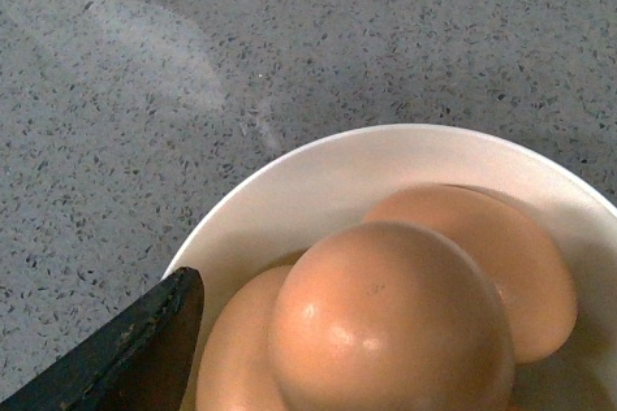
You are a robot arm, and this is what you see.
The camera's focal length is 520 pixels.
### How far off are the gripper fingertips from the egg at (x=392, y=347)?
Something like 2.7 cm.

